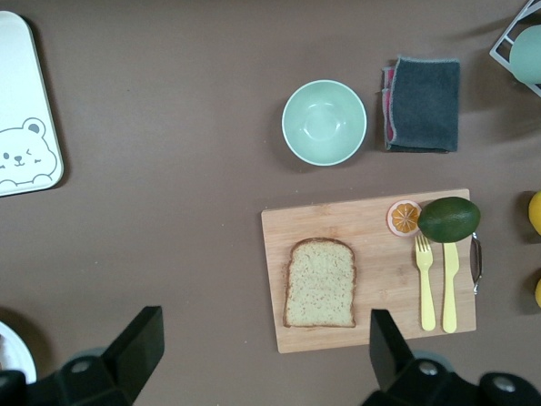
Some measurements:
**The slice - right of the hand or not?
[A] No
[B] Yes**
[B] Yes

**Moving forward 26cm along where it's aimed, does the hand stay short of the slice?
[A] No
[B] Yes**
[B] Yes

